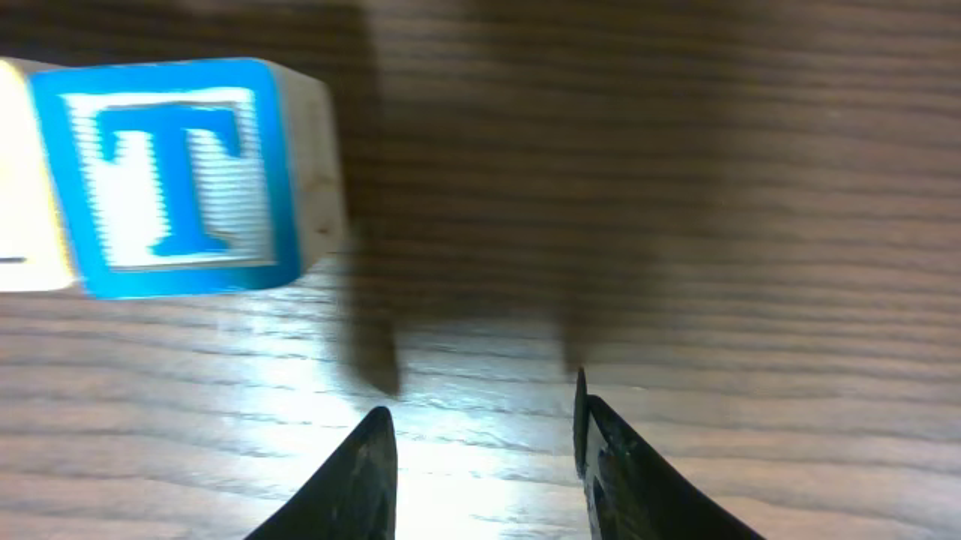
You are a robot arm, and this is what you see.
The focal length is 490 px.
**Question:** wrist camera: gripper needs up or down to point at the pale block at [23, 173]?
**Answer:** up

